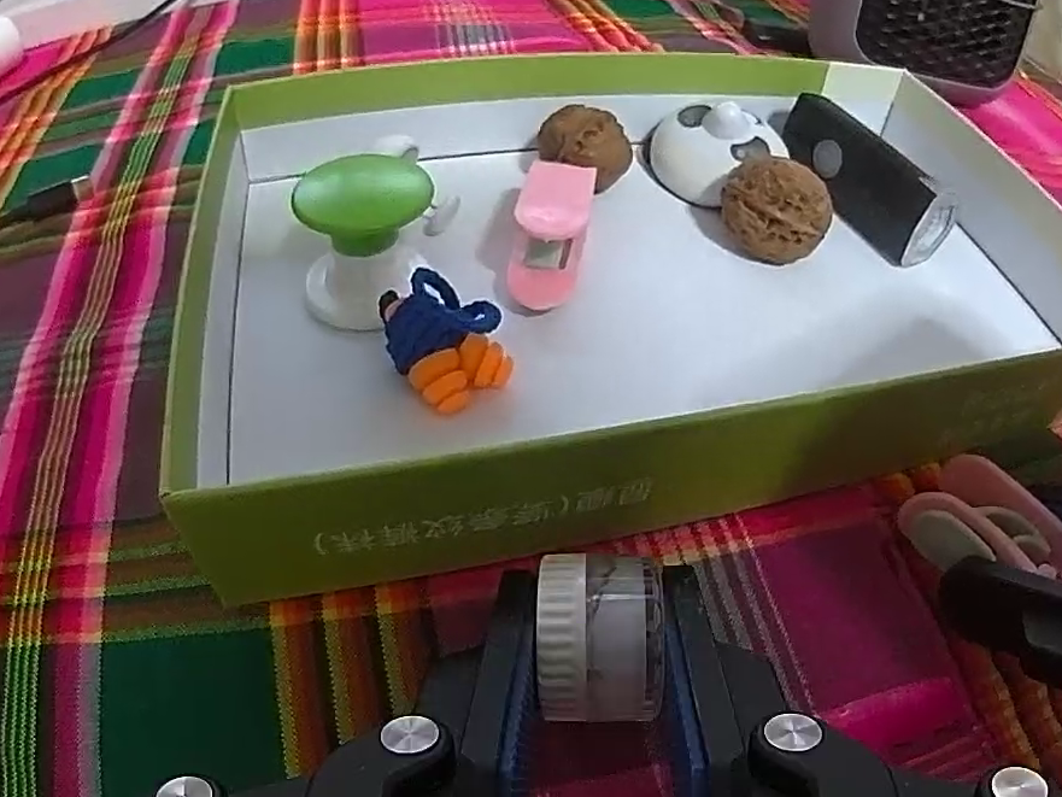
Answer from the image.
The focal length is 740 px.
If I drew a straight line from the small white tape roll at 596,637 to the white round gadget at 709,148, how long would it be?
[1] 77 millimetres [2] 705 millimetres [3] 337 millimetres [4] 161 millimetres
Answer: 4
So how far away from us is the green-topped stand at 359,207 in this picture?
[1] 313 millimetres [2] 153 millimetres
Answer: 2
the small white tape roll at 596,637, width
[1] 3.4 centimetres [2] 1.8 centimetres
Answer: 2
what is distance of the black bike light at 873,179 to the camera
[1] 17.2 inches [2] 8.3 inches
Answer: 2
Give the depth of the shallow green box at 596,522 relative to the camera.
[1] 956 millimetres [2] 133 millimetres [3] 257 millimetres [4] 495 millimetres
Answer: 2
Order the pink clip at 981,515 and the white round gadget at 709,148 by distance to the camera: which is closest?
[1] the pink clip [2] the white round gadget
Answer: 1
